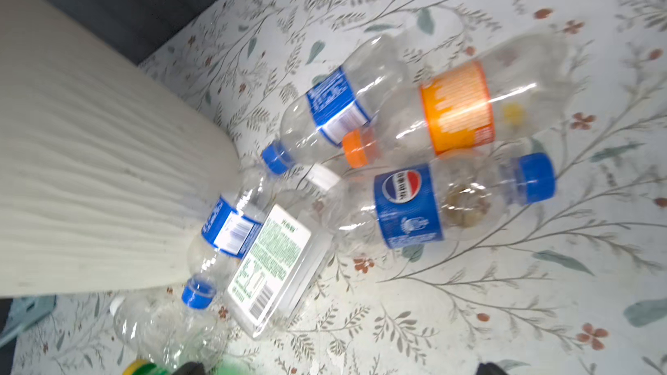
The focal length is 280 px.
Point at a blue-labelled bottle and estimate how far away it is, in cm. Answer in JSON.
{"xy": [339, 105], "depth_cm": 23.6}
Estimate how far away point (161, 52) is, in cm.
50.9
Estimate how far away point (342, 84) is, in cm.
23.5
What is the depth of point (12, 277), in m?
0.201
